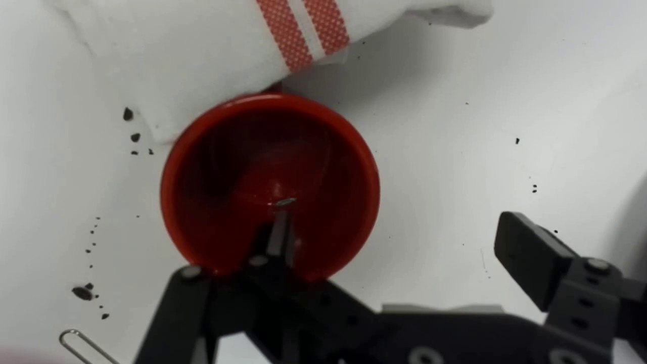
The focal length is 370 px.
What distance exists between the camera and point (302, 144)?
0.223m

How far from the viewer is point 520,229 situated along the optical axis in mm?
143

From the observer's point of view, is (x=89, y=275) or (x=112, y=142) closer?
(x=112, y=142)

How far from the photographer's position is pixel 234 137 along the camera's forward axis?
0.218m

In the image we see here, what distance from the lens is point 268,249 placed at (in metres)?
0.125

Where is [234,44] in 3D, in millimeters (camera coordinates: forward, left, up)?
(142, 34, 53)

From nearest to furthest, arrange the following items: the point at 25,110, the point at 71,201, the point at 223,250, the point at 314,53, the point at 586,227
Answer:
the point at 314,53, the point at 223,250, the point at 25,110, the point at 71,201, the point at 586,227

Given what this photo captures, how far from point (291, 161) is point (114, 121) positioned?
10.5 cm

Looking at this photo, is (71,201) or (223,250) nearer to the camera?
(223,250)

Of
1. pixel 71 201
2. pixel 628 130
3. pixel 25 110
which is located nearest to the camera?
pixel 25 110

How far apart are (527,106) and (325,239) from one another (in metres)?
0.162

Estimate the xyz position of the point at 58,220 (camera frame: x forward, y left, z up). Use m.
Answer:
(0.233, 0.166, -0.023)

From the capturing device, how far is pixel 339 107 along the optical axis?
22.7cm

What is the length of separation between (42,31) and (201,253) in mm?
149

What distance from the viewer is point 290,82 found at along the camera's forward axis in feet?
0.718

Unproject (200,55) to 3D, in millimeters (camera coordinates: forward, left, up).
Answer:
(148, 49, 51)

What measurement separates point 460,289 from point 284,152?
0.579 feet

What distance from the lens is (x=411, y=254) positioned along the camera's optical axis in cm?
27.1

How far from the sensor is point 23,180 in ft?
0.729

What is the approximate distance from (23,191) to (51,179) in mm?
19

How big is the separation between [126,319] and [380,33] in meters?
0.256

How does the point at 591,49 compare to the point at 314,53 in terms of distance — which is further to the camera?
the point at 591,49

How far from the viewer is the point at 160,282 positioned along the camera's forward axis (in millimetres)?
256
